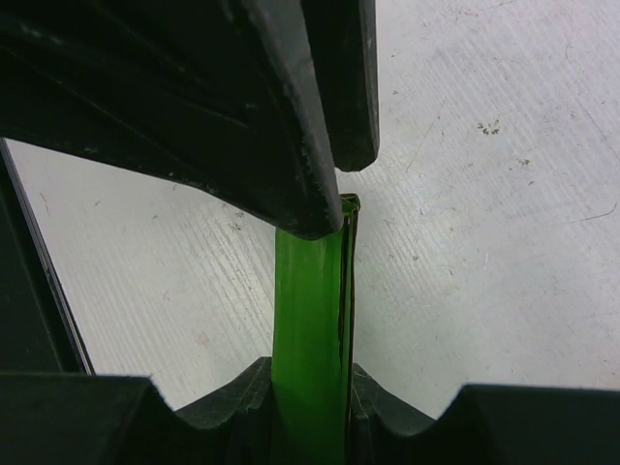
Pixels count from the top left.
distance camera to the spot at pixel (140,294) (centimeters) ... 22.1
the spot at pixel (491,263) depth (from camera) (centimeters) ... 20.0
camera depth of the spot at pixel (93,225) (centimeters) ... 23.1
